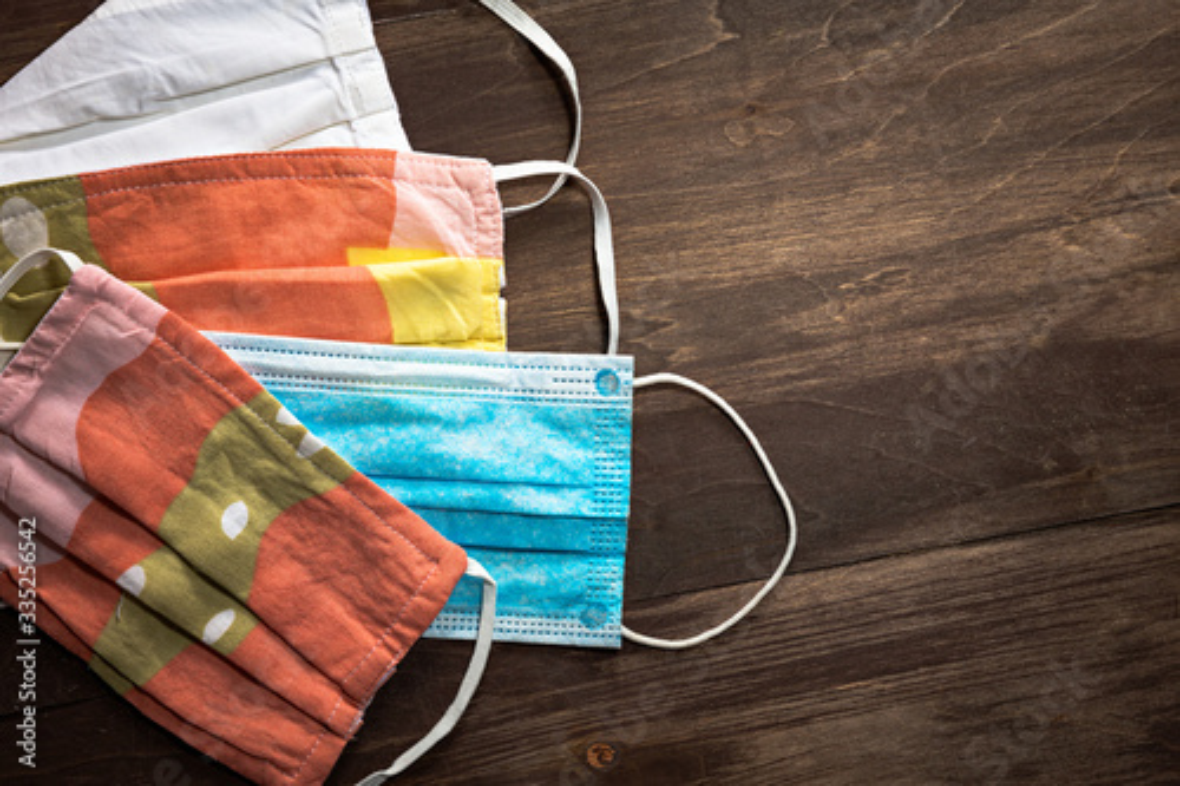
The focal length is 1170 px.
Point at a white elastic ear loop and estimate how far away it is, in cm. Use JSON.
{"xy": [777, 489], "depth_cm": 38.0}
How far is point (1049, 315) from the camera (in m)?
0.39
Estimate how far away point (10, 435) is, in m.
0.34
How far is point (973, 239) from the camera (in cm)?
39.5
